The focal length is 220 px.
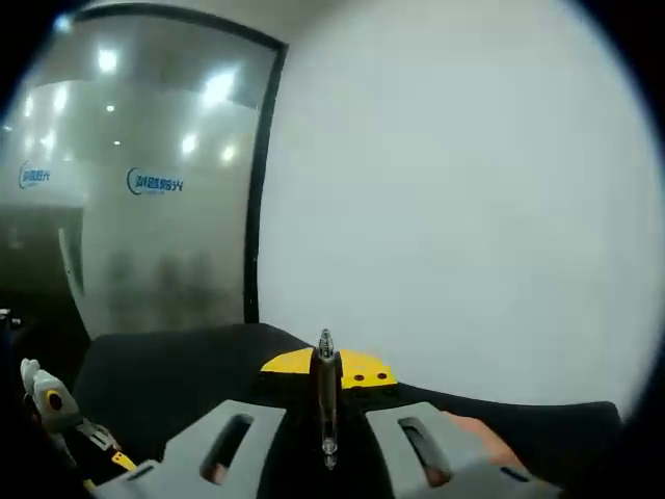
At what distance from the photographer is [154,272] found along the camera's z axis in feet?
1.98

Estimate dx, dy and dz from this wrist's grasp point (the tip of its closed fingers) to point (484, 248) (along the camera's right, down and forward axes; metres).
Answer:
(0.268, -0.054, 0.199)

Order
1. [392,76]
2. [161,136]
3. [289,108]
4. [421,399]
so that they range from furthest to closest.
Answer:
1. [289,108]
2. [161,136]
3. [392,76]
4. [421,399]

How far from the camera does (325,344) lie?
0.11m

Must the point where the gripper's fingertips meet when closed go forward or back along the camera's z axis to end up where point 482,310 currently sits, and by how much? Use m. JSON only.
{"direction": "forward", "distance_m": 0.193}

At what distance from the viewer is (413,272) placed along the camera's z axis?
430mm

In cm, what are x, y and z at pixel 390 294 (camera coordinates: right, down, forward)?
(13.2, 10.2, 46.4)

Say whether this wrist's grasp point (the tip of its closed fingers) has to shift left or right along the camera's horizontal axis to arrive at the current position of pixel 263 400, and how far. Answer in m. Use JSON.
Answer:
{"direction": "left", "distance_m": 0.034}

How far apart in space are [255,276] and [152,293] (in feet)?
1.43

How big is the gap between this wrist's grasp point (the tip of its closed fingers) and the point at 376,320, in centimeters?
38.8

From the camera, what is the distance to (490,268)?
31.6 centimetres

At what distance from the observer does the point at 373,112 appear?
0.50 m

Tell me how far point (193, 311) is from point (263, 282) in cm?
31.4

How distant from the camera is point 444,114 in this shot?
36.8cm

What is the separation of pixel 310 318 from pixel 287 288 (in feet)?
0.46

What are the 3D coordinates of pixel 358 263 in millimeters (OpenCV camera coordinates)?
(70, 37, 526)

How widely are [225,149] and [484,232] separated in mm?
938

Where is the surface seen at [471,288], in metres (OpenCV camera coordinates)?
(0.261, 0.074, 0.342)

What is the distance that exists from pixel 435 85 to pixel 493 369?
24.77 inches

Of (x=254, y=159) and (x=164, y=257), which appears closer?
(x=164, y=257)

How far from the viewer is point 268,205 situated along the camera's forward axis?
0.83m

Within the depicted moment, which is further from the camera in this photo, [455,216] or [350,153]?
[350,153]

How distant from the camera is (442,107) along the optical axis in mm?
369

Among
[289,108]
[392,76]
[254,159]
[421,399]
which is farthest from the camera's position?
[254,159]

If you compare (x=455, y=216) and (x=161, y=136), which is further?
(x=161, y=136)

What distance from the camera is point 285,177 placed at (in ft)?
2.50

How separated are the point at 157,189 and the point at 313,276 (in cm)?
65.3
